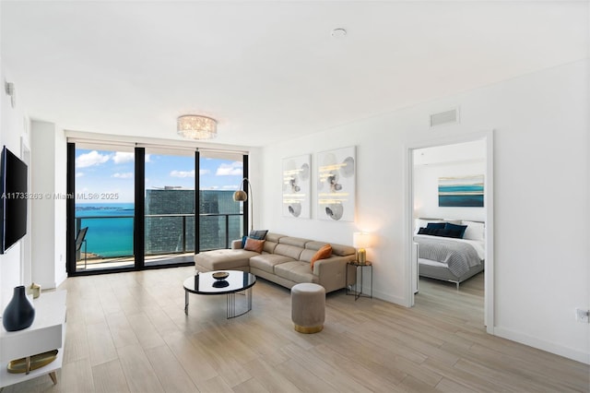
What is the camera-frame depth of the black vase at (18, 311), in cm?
207.4
